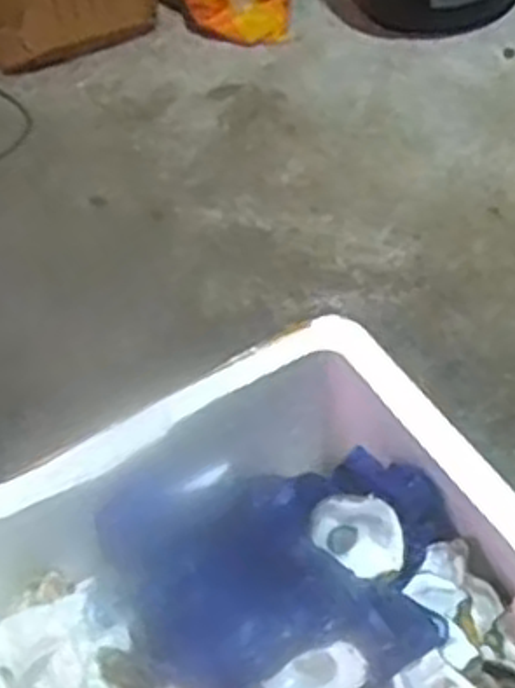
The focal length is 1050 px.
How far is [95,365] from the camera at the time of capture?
118.4cm

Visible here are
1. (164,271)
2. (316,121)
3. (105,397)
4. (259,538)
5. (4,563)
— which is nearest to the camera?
(259,538)

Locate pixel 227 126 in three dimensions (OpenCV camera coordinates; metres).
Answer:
(-0.037, -0.286, 1.438)

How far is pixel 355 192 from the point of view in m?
1.334

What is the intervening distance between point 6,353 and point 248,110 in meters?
0.489

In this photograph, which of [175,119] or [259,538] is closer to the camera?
[259,538]

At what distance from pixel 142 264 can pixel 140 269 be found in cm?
1.0

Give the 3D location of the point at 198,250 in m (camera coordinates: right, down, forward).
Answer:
(-0.070, -0.110, 1.288)

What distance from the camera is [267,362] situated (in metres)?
0.811

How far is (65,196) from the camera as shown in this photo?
1.385 metres

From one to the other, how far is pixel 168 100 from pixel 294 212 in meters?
0.288

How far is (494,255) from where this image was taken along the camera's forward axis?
1.228 m

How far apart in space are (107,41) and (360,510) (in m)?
1.076

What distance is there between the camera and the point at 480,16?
1563 millimetres

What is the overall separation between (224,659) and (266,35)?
1.122 meters

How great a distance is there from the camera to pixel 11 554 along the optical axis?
76.5cm

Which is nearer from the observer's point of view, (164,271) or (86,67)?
(164,271)

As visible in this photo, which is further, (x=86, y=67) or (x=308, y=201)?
(x=86, y=67)

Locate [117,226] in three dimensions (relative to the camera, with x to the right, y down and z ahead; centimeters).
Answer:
(-17.0, -14.3, 133.3)

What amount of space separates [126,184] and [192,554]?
0.786 m

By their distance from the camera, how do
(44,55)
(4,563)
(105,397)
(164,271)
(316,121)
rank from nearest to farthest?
(4,563) < (105,397) < (164,271) < (316,121) < (44,55)

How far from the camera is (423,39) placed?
5.167ft

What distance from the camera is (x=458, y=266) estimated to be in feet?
4.013
